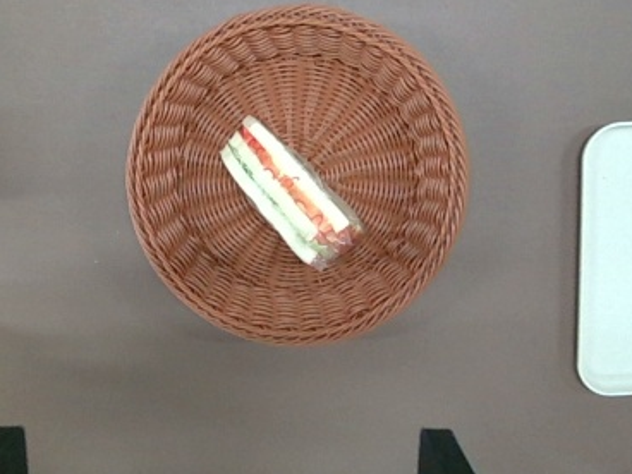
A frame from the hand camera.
Select true or false: the basket at 186,236 would be the longer one if set beside the sandwich.
A. true
B. false
A.
If I'm setting the basket at 186,236 down, will it need less room than the sandwich?
A. no
B. yes
A.
What sign is the basket at 186,236's horizontal offset from centre if rightward counts as positive, positive or negative?
A. negative
B. positive
A.
